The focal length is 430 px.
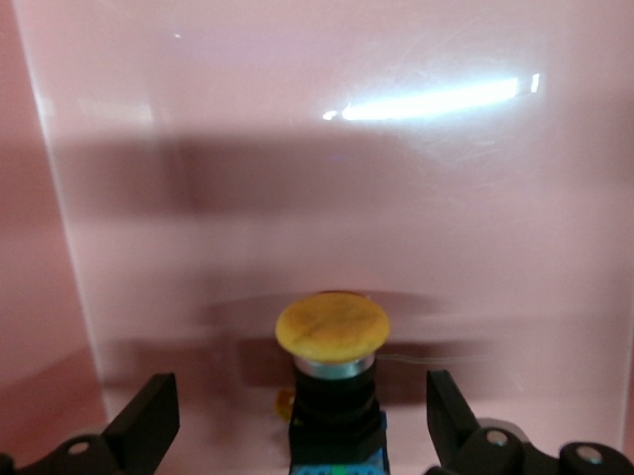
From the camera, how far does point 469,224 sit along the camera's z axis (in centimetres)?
15.1

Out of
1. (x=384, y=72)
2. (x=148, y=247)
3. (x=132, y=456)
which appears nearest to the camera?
(x=132, y=456)

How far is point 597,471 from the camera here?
0.09 m

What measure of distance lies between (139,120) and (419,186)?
0.335 ft

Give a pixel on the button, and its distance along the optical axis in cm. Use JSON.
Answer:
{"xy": [332, 395], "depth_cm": 14.5}

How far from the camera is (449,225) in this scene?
0.498ft

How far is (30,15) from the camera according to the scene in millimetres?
149

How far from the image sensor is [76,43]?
0.490ft

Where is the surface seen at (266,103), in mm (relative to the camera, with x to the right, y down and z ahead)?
(-17, -46, 148)

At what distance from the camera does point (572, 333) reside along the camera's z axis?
0.16 meters

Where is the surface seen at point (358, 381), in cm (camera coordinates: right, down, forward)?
(1.4, 4.9, 14.6)

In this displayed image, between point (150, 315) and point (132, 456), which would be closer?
point (132, 456)

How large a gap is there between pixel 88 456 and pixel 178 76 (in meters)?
0.12

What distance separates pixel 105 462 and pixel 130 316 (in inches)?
2.98

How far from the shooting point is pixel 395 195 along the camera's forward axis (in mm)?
151

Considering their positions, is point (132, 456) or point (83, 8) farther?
point (83, 8)

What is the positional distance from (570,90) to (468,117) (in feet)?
0.11

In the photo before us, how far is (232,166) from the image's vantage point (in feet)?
0.51
